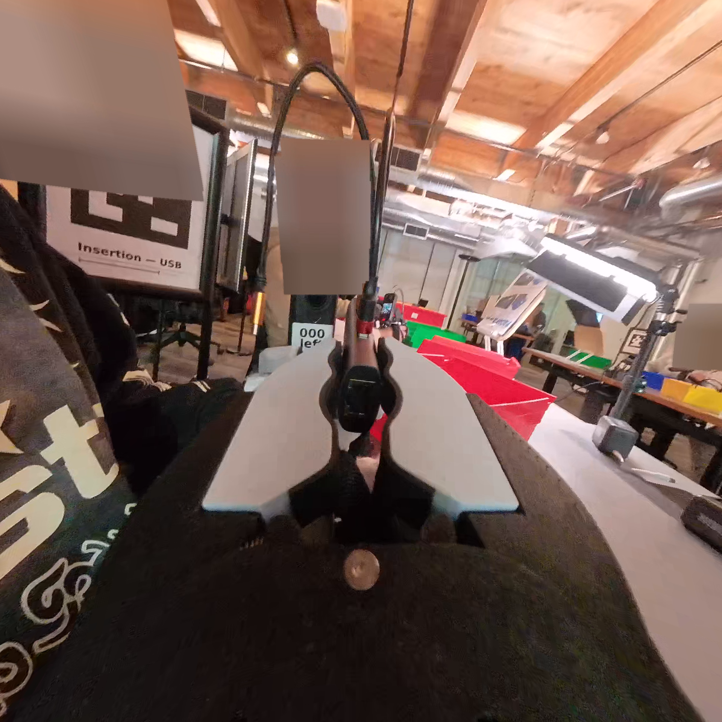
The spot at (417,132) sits 15.0 feet from the camera.
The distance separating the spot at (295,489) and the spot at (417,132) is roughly 18.9 feet.
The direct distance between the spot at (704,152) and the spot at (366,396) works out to 19.1 feet.
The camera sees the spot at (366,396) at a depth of 0.4 feet.
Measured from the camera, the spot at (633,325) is 11.5 feet away.
